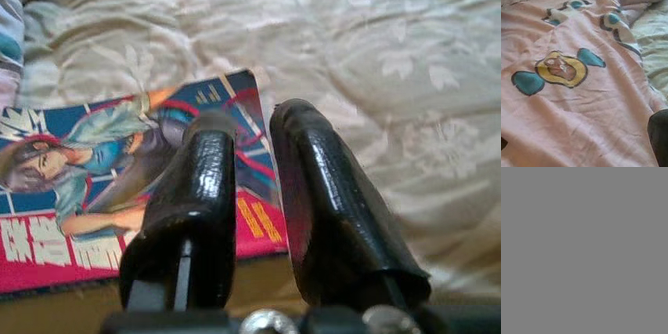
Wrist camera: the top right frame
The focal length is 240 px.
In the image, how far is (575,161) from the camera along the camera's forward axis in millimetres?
244

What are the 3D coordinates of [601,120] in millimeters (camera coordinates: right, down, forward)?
(20, 47, 301)

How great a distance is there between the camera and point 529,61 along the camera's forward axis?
0.357 meters

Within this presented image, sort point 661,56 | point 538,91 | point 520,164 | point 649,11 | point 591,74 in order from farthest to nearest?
point 649,11 → point 661,56 → point 591,74 → point 538,91 → point 520,164

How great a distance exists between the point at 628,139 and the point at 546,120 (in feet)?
0.331

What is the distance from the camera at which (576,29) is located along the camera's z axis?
17.97 inches

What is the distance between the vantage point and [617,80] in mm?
361

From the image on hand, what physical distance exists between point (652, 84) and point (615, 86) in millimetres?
119

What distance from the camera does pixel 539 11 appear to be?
0.584 m

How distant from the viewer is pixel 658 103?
352mm

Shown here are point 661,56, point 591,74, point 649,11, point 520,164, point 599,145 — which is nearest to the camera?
point 520,164

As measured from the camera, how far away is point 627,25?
466 millimetres

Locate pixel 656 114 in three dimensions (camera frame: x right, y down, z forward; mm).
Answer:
(29, 13, 101)

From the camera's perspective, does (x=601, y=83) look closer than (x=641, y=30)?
Yes

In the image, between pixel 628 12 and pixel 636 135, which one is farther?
pixel 628 12

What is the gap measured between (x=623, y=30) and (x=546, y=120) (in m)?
0.243

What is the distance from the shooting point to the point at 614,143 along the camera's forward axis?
0.281 m

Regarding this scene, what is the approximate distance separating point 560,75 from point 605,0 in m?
0.261

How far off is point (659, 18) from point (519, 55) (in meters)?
0.397

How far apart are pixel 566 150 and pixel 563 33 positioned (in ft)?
0.814

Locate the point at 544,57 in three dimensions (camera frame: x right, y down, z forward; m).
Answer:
(-0.062, -0.040, 0.367)

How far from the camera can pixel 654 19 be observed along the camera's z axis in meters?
0.642

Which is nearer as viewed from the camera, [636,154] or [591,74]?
[636,154]
